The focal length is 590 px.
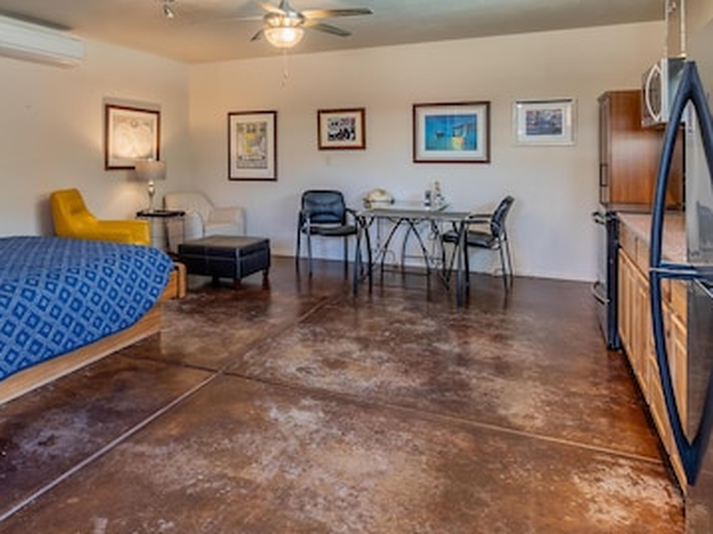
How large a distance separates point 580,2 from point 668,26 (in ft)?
3.91

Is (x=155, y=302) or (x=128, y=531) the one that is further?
(x=155, y=302)

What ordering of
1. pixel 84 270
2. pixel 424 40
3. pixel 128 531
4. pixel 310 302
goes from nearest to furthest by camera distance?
1. pixel 128 531
2. pixel 84 270
3. pixel 310 302
4. pixel 424 40

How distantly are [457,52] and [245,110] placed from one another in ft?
8.93

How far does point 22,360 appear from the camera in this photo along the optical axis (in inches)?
113

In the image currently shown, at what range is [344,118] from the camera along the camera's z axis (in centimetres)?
720

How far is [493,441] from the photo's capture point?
2892 millimetres

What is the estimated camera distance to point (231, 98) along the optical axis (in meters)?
7.57

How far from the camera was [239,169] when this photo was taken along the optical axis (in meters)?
7.70

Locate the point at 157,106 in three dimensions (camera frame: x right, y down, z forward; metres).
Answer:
(-2.51, -2.03, 6.99)

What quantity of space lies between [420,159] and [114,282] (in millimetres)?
4343

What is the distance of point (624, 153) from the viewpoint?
545 centimetres

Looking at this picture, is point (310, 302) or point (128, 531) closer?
point (128, 531)

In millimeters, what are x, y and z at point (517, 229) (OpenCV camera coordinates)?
(1669, -435, 6802)

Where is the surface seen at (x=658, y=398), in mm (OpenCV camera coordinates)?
(1259, 547, 2896)

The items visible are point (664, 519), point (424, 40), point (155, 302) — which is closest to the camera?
point (664, 519)

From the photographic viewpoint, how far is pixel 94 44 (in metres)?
5.82

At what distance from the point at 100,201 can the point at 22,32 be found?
199cm

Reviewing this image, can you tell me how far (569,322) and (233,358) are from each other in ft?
8.80

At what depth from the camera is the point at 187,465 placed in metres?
2.46

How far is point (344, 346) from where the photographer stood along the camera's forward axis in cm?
415

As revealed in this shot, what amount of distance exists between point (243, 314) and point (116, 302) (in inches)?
55.1

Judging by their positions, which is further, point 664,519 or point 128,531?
point 664,519
